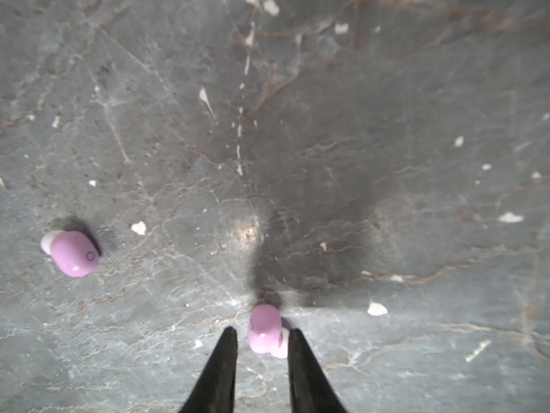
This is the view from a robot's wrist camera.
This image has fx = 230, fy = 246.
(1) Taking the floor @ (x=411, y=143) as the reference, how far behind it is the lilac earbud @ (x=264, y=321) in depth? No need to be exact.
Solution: 3 cm
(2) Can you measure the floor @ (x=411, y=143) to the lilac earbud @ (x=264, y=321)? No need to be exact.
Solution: 9 cm
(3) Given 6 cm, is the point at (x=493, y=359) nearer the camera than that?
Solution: Nope
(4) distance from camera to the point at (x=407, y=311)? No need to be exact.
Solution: 10 cm
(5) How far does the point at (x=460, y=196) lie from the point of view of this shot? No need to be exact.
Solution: 8 cm
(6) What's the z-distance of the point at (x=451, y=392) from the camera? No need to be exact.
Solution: 11 cm
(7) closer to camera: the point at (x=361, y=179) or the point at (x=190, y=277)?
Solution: The point at (x=361, y=179)
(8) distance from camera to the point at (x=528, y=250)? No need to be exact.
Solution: 8 cm
